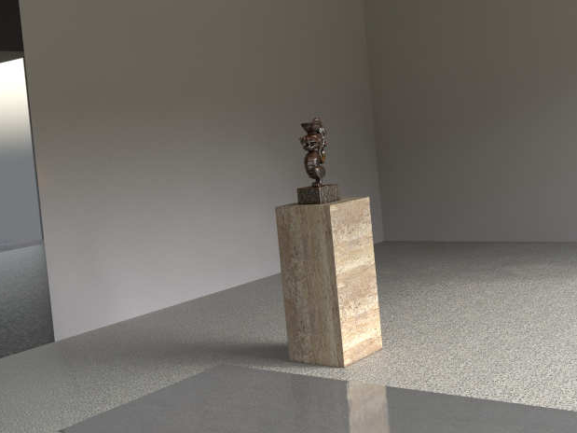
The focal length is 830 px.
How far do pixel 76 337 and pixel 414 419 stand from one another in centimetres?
232

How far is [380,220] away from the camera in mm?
7413

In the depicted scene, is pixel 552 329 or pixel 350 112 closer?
pixel 552 329

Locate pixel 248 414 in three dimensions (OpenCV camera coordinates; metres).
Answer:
(-0.15, 0.73, 3.07)

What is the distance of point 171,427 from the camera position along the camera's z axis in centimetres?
299

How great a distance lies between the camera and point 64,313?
4.57m

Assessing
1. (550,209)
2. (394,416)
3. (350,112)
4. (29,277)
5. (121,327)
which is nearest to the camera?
(394,416)

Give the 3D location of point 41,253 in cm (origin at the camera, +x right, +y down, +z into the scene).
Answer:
(-135, 20, 444)

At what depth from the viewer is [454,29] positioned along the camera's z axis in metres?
6.80

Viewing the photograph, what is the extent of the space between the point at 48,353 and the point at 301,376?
4.94ft

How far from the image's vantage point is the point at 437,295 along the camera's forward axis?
4.93m

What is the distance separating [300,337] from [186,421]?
0.81 m

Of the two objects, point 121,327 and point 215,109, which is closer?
point 121,327

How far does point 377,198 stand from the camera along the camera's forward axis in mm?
7383

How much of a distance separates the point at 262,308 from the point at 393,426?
2.18m

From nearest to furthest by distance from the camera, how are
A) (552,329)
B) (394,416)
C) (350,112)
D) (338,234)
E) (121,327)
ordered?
(394,416) < (338,234) < (552,329) < (121,327) < (350,112)

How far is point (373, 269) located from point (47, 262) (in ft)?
6.03

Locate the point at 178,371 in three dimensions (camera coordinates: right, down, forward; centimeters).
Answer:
(-49, 70, 372)

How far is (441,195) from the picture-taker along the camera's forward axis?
23.2 feet

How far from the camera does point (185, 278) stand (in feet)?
17.6

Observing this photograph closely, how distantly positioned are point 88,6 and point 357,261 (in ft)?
7.54

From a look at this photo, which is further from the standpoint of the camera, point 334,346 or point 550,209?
point 550,209

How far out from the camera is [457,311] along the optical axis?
4.48m
